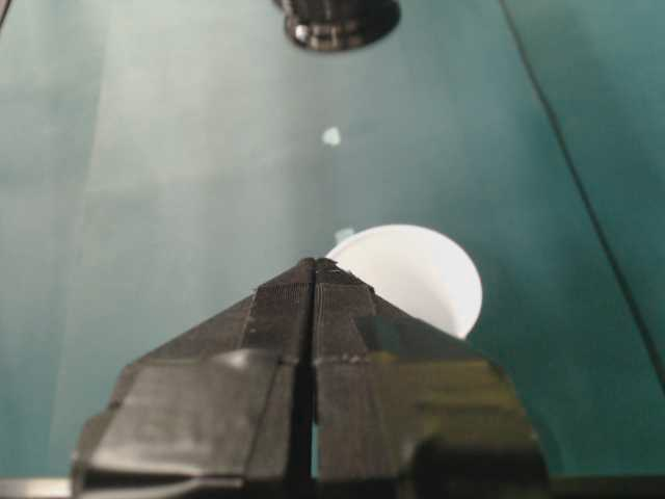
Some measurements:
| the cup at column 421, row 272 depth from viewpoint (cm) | 33.7 |
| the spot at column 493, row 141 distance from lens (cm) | 44.9 |
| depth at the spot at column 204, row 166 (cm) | 47.9 |
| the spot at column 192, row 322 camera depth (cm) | 39.9 |
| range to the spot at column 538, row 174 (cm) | 42.5 |
